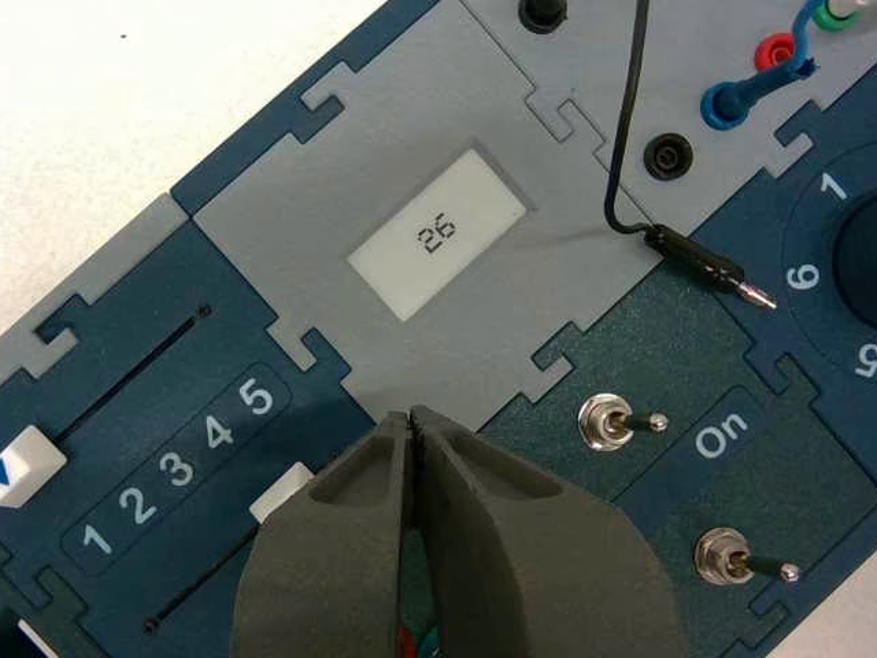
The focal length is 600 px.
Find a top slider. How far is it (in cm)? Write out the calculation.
Location: (18, 465)
Edge pixels: (0, 452), (37, 490)
Span in pixels = sqrt((37 - 0)^2 + (490 - 452)^2) = 53 px
True span: about 1.4 cm
Depth = focal length * true span / span in pixels = 600 * 1.4 / 53 = 15.8 cm
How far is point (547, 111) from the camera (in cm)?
17.2
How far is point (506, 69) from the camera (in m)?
0.171
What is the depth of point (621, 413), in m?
0.168
